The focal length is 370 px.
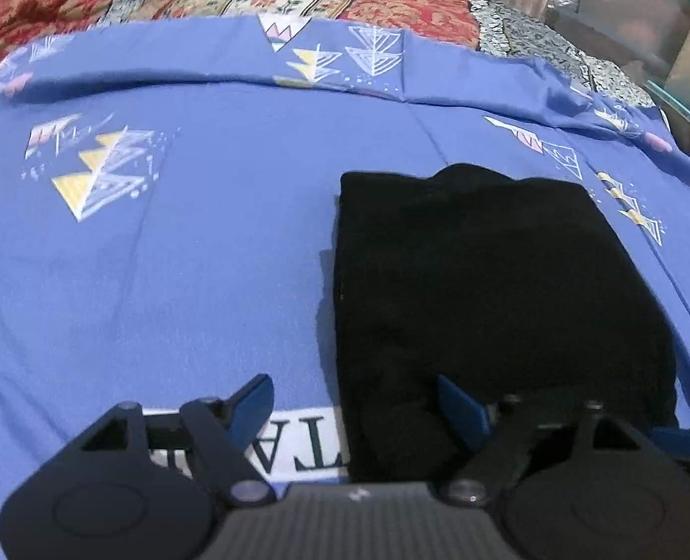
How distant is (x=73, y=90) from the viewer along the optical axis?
0.37 metres

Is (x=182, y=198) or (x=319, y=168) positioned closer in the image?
(x=182, y=198)

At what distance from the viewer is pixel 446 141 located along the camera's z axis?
0.38 metres

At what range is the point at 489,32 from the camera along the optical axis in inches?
22.55

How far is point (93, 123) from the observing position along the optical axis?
1.053 ft

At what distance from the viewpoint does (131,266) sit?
20.4 cm

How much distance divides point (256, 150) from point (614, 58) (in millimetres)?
1189

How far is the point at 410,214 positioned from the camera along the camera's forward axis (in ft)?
0.72

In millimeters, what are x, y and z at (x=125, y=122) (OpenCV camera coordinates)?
(-240, -174, 323)

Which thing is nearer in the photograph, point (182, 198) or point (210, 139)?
point (182, 198)

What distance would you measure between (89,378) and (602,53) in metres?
1.42

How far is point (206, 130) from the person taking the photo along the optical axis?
324 millimetres

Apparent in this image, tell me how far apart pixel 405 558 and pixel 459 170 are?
0.960 ft

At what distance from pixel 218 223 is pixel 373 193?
0.11 meters

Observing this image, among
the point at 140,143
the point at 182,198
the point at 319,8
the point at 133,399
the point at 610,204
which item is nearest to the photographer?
the point at 133,399

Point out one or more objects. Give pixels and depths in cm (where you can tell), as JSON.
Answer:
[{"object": "black pants", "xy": [488, 292]}, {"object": "blue bedsheet", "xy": [176, 262], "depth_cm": 21.3}, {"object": "teal-rimmed container", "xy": [646, 20]}]

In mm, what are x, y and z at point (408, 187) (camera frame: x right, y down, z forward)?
(43, -64, 244)

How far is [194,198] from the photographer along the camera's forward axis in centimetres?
25.5
